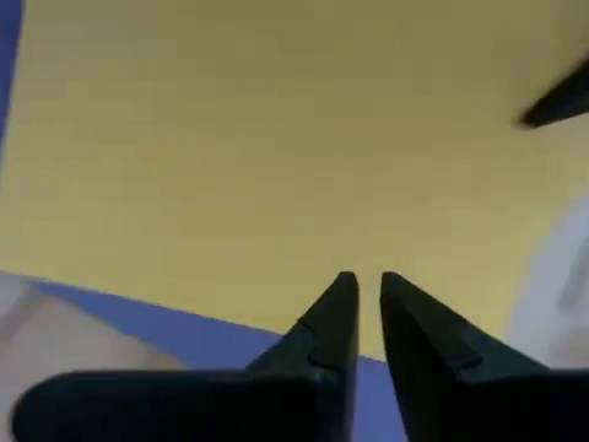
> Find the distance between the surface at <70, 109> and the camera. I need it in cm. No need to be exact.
22
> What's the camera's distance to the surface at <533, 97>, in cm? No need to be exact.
20
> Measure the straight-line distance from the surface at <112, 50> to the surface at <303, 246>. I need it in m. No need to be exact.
0.15
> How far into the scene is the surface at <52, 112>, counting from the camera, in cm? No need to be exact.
22
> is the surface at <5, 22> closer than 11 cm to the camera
Nope.
